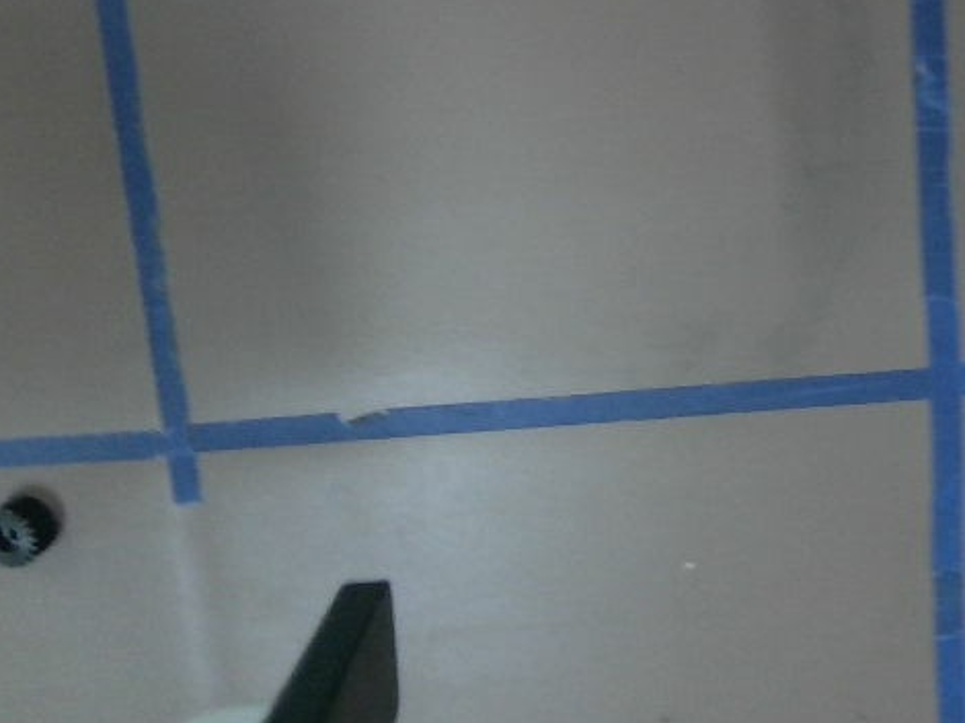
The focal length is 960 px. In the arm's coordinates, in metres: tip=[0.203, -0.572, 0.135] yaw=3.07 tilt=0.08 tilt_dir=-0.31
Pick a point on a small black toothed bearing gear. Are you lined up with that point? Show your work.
Small black toothed bearing gear: at (21, 528)
Spot straight below the gripper: (681, 394)
Offset right in the image ≈ -0.220 m
Offset up in the image ≈ -0.043 m
Image right, in the arm's axes = (cos(yaw), sin(yaw)) = (cos(3.07), sin(3.07)) = (-0.997, 0.072)
Image up, in the arm's axes = (-sin(yaw), cos(yaw)) = (-0.072, -0.997)
Move = offset right × image right + offset up × image up = -0.220 × (-0.997, 0.072) + (-0.043) × (-0.072, -0.997) = (0.222, 0.027) m
Goal = tip + move = (0.203, -0.572) + (0.222, 0.027) = (0.425, -0.545) m
Distance to move = √(0.222² + 0.027²) = 0.224 m
Lined up (within 0.02 m)? 0.224 ≥ 0.02, so no
